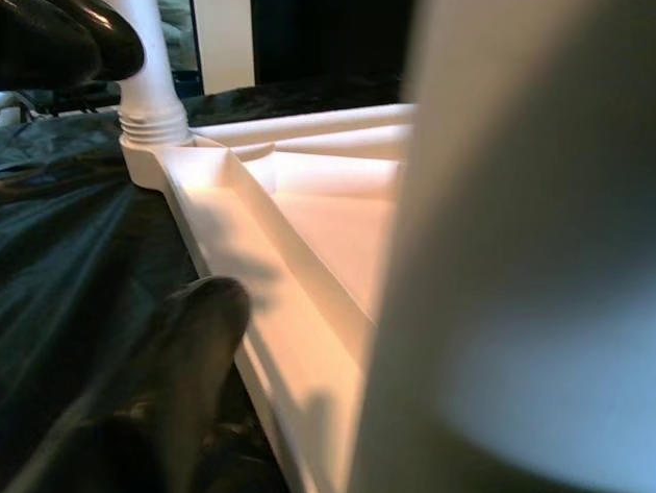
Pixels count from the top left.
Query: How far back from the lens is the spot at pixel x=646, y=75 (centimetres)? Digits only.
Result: 9.5
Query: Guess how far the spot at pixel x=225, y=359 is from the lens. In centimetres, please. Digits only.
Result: 8.8
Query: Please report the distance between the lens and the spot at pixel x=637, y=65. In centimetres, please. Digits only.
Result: 9.7
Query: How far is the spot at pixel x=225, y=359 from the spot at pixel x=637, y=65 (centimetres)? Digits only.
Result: 11.4
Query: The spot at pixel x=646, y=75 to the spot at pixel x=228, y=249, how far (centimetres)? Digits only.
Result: 21.4
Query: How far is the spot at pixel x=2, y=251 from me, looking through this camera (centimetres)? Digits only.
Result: 27.4
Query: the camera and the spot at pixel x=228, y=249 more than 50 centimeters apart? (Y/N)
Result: N.
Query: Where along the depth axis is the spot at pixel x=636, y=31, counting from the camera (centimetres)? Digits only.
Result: 9.7
